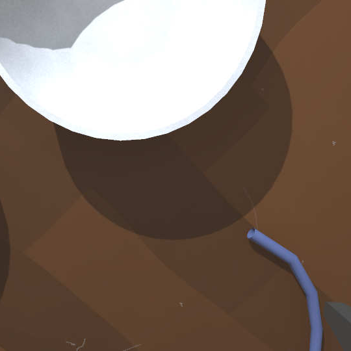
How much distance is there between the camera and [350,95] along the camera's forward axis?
0.593ft

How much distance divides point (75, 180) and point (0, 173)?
0.039 meters

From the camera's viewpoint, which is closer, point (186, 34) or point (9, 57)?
point (9, 57)

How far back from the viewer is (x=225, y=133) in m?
0.178

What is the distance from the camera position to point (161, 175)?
179mm

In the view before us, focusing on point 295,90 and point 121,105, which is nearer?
point 121,105

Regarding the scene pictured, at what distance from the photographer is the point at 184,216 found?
0.608ft

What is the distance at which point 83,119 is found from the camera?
0.144m

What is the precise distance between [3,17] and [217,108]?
0.353 ft

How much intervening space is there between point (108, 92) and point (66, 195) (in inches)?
2.38

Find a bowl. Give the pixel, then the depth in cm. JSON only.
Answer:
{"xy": [119, 58], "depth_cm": 16.1}

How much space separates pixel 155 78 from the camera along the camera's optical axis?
16.3 cm

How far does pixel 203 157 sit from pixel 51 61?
90mm

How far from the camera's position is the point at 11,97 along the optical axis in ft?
0.536

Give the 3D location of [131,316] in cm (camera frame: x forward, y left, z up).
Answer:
(19.5, 2.7, -8.5)

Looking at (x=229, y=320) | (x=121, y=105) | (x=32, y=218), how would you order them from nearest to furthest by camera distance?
(x=121, y=105)
(x=32, y=218)
(x=229, y=320)

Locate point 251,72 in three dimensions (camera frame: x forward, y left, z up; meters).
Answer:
(0.173, -0.040, 0.054)

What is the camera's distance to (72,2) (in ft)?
0.505
